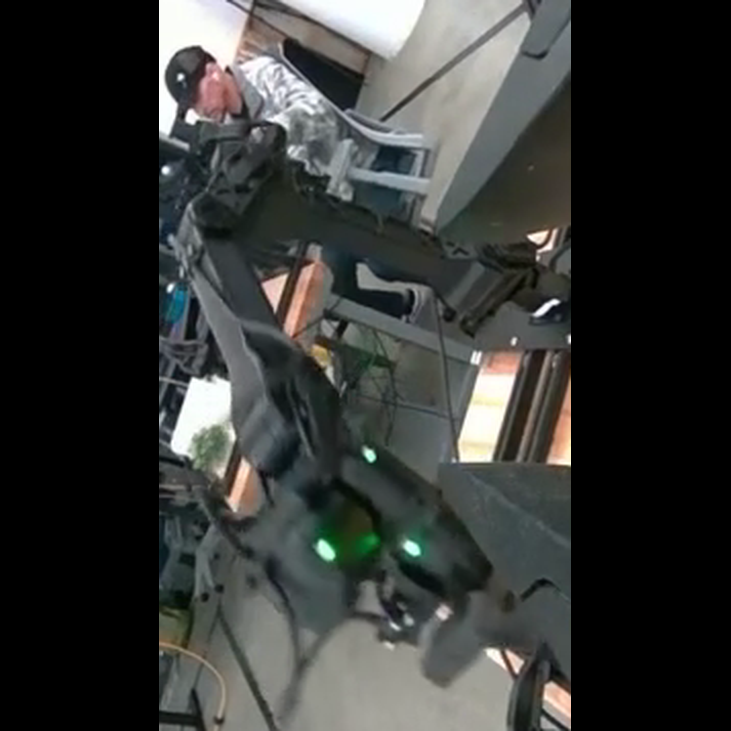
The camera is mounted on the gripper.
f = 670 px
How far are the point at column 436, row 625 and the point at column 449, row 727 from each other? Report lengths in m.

2.00 m.

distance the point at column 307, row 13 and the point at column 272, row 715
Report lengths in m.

4.36 m.

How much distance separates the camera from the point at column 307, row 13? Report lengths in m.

4.55 m.

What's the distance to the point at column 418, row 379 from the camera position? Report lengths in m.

2.76 m.

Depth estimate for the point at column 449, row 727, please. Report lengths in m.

2.09 m.

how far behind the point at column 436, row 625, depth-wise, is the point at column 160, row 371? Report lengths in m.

2.90 m.

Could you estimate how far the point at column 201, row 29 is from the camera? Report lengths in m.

4.85 m.

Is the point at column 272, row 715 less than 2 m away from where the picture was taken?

No.

